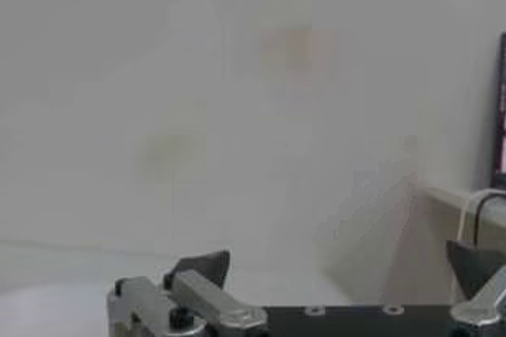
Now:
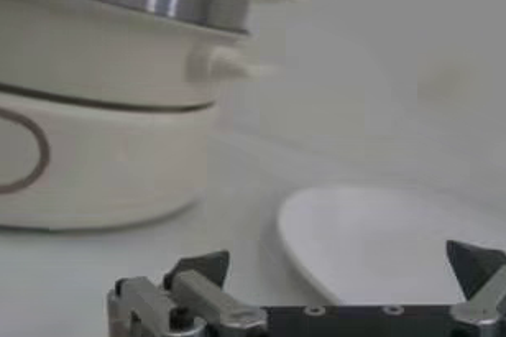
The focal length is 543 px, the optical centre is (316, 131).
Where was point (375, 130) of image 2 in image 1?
[97, 210]
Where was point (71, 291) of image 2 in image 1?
out of view
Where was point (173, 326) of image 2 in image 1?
on the gripper
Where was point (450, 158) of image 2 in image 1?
[181, 226]
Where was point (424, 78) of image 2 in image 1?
[142, 150]
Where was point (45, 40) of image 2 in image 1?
out of view
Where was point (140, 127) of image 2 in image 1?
out of view
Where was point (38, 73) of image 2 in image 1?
out of view
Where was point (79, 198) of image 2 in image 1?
out of view
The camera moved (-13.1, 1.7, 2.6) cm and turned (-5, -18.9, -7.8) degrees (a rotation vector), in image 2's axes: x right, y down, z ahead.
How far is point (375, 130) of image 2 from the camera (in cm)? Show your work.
Same point in image 1: (97, 210)
Lens distortion: small
With the camera's turn undone = (97, 210) rotated by (5, 18.9, 7.8) degrees = (283, 142)
Disparity in x = 283 - 375 = -92 px
Pixels from centre = 283 - 316 = -33 px
Depth = (focal length · move right - pixels from centre · move ahead) / disparity = (543 · (-13.1) - (-33) · 2.6) / (-92) = (-7113.3 - (-85.8)) / (-92) = -7027.5 / (-92) = 76.4 cm
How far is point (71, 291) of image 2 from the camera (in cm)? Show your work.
Same point in image 1: out of view, so can't triangulate
Estimated depth ≈ 29.2 cm
